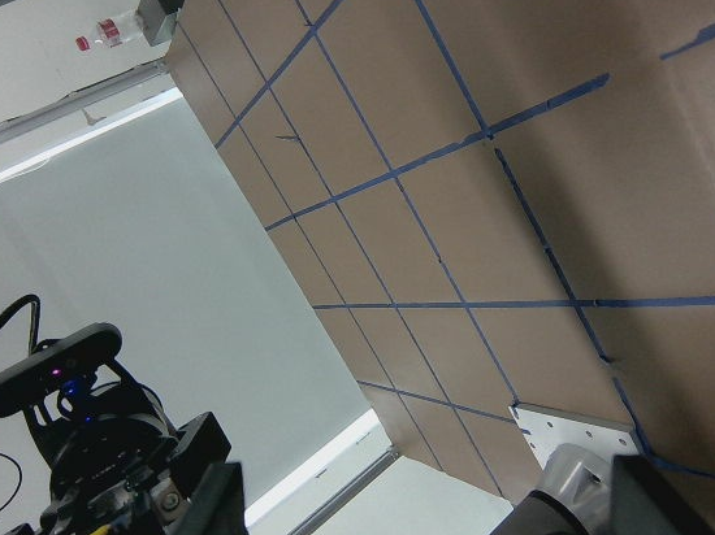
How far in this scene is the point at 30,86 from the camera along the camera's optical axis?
233.6 cm

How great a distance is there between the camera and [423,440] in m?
1.464

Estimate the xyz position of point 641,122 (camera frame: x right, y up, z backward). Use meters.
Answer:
(0.257, 0.131, -0.535)

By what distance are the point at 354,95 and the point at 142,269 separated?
1.871 metres

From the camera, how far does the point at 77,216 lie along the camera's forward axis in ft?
7.961

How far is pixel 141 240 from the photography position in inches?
99.08

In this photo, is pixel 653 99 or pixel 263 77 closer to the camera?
pixel 653 99

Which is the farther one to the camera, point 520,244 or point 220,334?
point 220,334

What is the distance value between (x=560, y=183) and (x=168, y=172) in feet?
7.168

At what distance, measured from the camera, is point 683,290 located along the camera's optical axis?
23.68 inches

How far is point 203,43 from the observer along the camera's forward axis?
1.205m

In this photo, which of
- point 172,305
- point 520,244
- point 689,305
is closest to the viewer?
point 689,305

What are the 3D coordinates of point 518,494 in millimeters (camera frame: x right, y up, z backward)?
(320, -453, -1201)

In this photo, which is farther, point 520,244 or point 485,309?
point 485,309

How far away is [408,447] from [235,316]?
1.293 meters

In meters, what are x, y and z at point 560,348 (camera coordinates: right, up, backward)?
(0.279, -0.112, -0.822)

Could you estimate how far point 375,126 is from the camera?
0.886 metres

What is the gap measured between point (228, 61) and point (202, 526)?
3.786ft

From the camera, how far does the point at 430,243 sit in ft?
3.099

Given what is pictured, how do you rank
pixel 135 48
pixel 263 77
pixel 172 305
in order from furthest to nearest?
pixel 172 305
pixel 135 48
pixel 263 77

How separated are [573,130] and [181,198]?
87.02 inches

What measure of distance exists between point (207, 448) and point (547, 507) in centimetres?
64.7

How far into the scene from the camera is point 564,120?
23.71 inches
